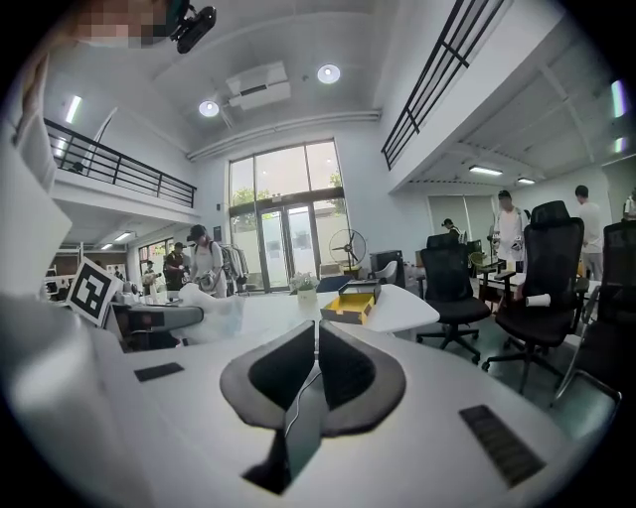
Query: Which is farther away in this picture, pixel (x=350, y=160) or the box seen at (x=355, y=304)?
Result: Pixel (x=350, y=160), by depth.
